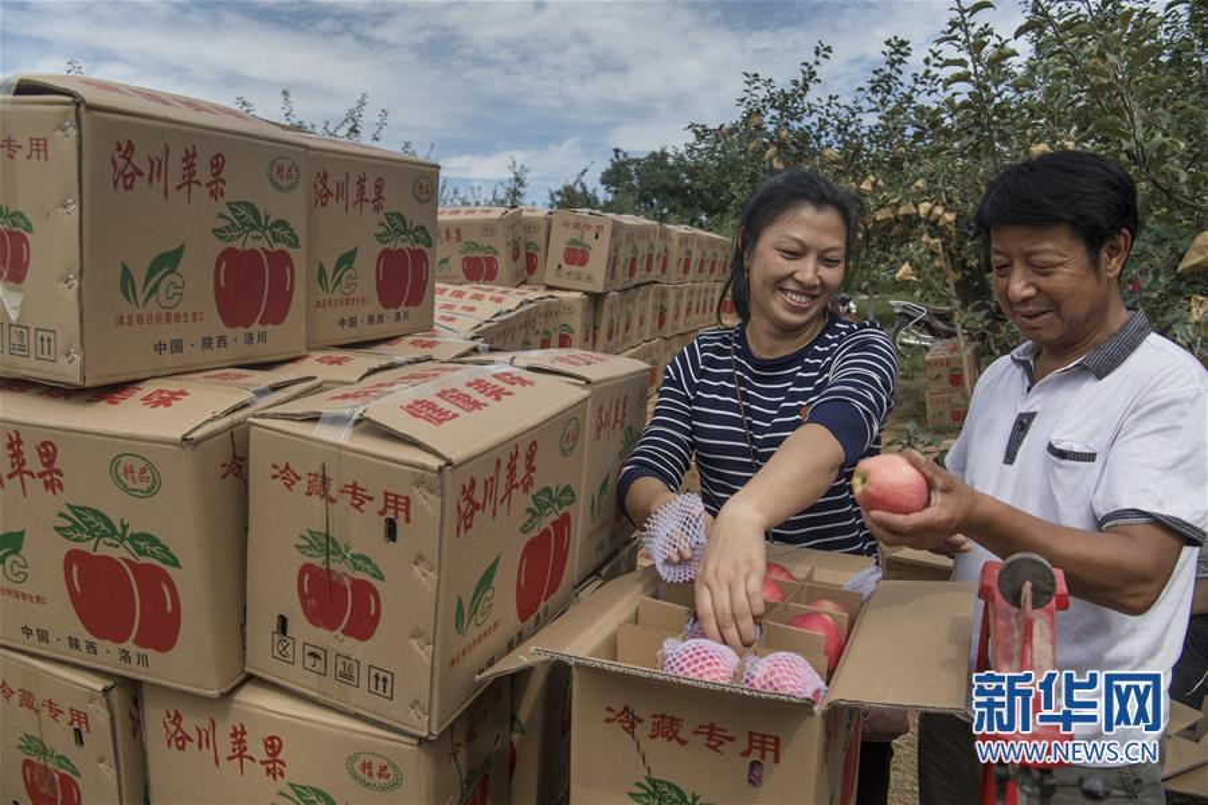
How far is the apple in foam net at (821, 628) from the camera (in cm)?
133.5
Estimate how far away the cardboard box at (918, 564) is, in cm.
277.3
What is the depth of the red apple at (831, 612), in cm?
142.3
